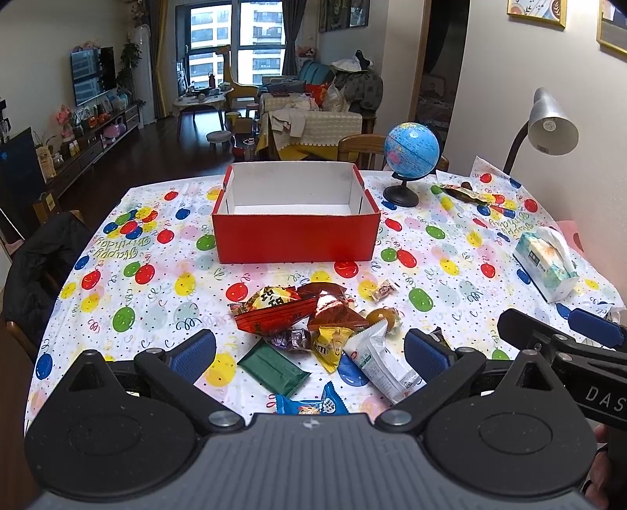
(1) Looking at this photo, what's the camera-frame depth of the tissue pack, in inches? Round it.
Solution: 19
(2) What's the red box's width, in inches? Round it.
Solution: 11
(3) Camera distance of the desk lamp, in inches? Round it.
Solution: 18
